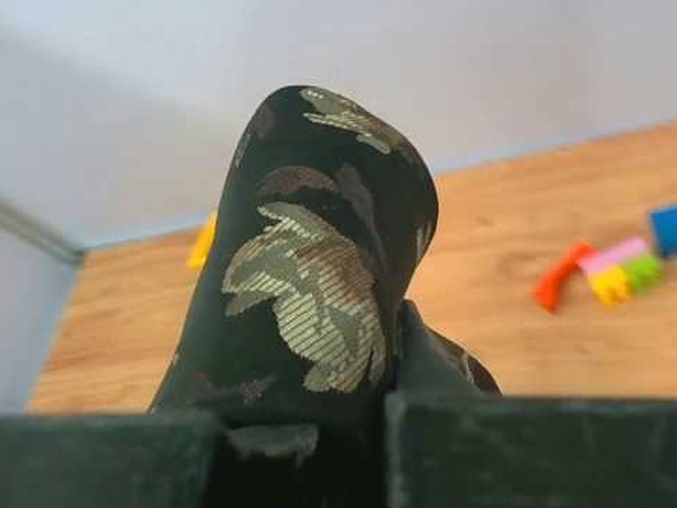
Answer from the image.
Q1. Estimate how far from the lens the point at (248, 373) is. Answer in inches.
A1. 3.1 in.

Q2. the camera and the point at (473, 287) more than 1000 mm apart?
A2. No.

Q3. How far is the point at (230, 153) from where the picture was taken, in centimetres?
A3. 81.5 cm.

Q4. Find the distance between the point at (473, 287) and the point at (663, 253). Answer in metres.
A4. 0.203 m.

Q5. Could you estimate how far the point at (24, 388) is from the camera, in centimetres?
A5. 100.8 cm.

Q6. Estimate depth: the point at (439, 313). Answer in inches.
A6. 26.7 in.

